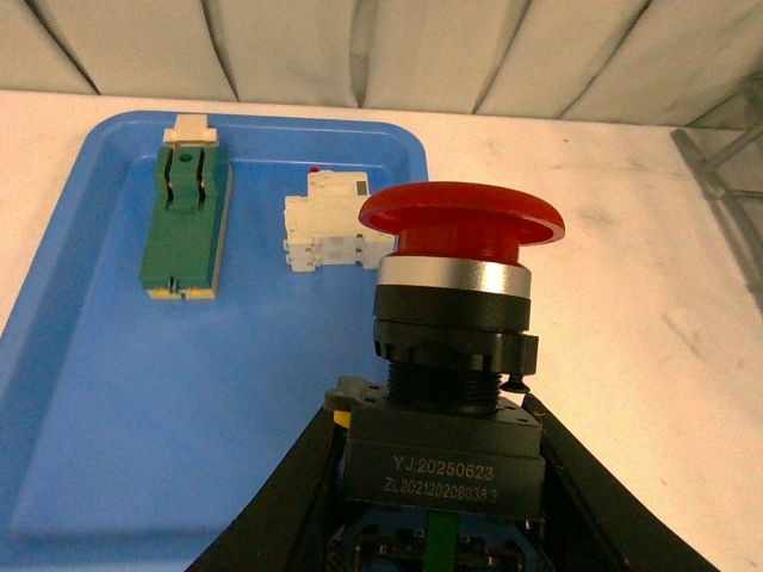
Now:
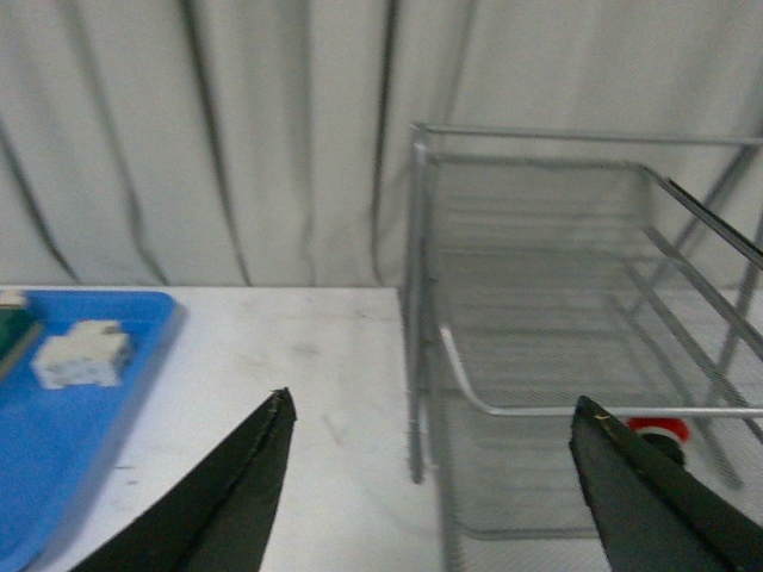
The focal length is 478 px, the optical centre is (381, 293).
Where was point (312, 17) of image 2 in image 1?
out of view
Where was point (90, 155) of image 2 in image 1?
out of view
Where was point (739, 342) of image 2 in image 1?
out of view
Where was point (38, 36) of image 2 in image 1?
out of view
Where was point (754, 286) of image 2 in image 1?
out of view
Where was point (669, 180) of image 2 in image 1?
out of view
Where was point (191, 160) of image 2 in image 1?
out of view
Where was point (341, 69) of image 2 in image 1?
out of view
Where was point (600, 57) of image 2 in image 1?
out of view
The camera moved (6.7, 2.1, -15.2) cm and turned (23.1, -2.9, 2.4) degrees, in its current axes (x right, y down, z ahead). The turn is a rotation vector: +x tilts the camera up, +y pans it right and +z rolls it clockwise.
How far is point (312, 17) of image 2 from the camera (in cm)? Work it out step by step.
Same point in image 1: out of view, so can't triangulate
Depth ≈ 41.8 cm
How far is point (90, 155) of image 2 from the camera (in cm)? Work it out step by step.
Same point in image 1: out of view, so can't triangulate
Depth ≈ 50.1 cm
